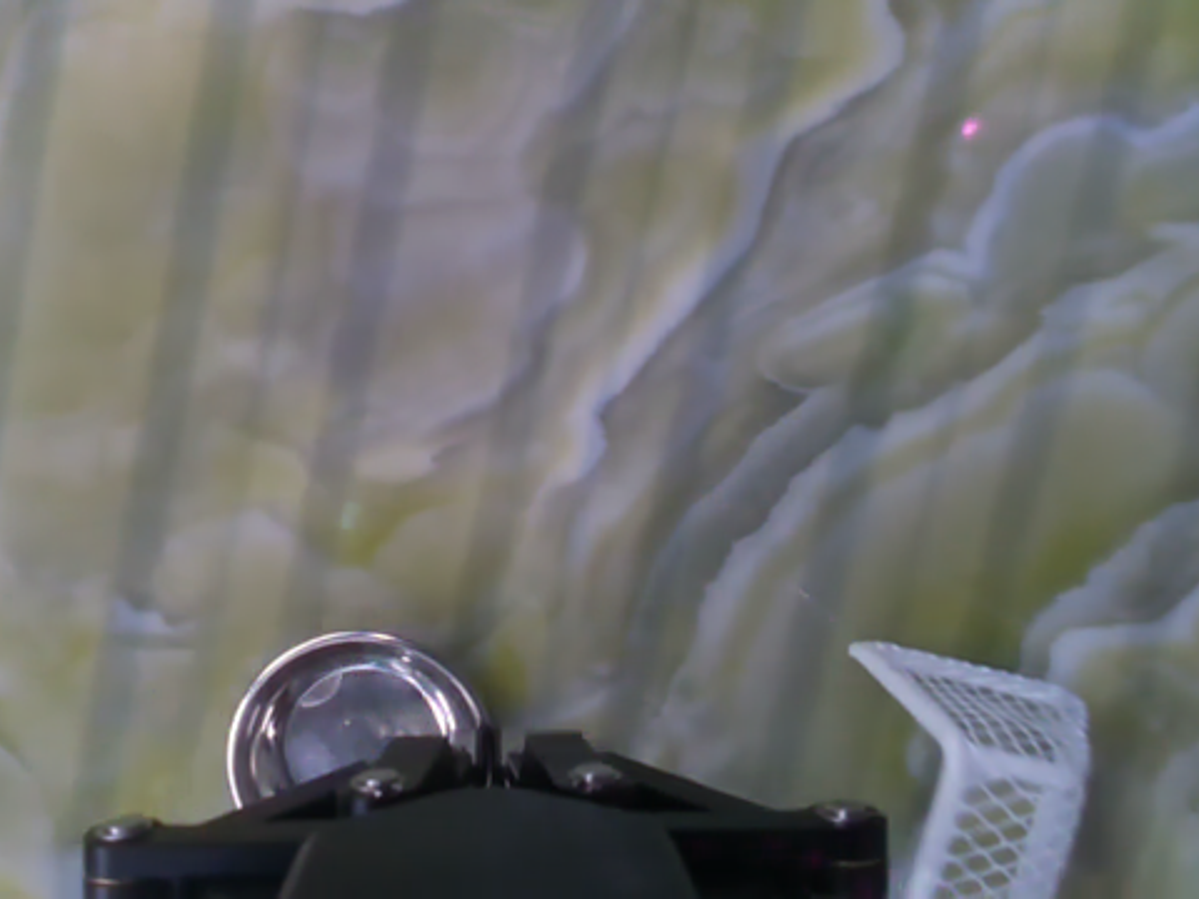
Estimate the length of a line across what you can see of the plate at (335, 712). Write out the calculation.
Real size ≈ 5.5 cm
Opposite edges: (231, 730), (464, 686)
Size in the image = sqrt((464 - 231)^2 + (730 - 686)^2) = 237 px
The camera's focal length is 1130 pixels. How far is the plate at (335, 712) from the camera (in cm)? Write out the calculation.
Distance = focal length * real size / size in the image = 1130 * 5.5 / 237 = 26.2 cm
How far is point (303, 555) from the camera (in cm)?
26.6
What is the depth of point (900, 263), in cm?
26.1
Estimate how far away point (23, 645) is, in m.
0.27
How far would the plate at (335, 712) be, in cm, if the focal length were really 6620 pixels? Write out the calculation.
Distance = focal length * real size / size in the image = 6620 * 5.5 / 237 = 153.6 cm
